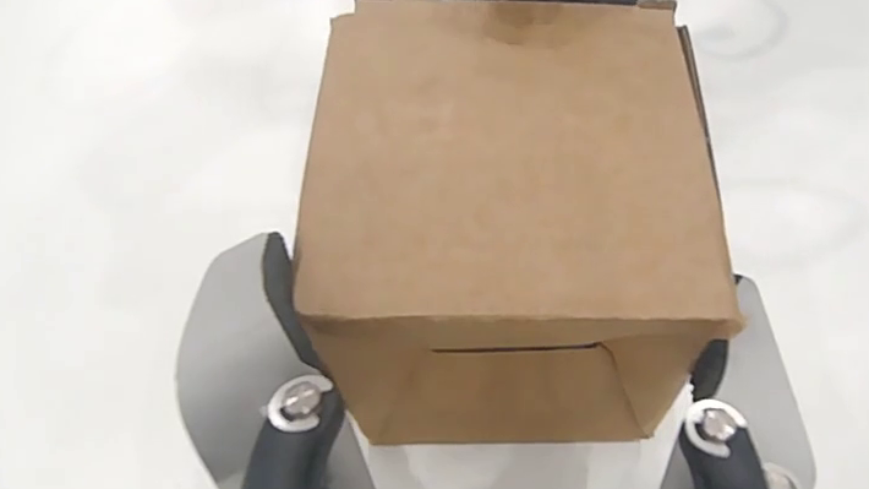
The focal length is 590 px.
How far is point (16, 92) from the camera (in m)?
0.228
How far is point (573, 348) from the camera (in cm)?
11.0
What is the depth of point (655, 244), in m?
0.107
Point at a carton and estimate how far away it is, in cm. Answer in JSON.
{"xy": [504, 178], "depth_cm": 11.3}
